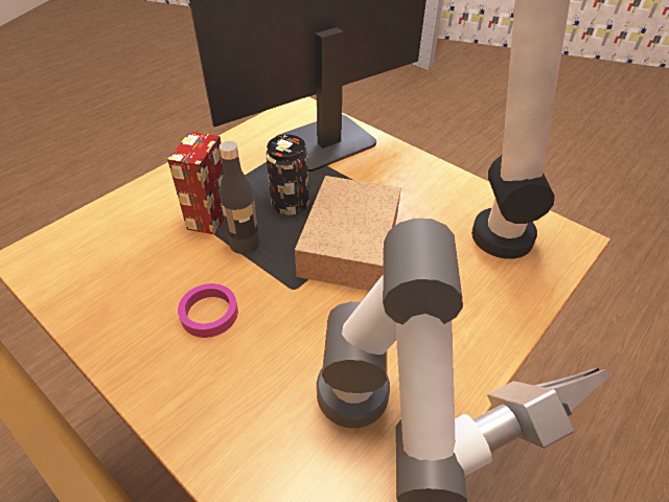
How far does the box at 347,232 sit from the jar at 287,174? Answer: 174 millimeters
depth of the monitor at 302,60 Answer: 1064 millimeters
Depth estimate for the box at 347,232, please. Answer: 921 millimeters
What is the Euclidean distance between point 458,164 and the monitor at 302,60? Answer: 1773 millimeters
Taking the jar at 287,174 as the closer one, how much farther is point 381,49? Answer: 188 millimeters
Give me the range from the camera to point 387,435. Answer: 732 millimeters
Depth difference? point 458,164 vs. point 362,168. Answer: 1497 millimeters
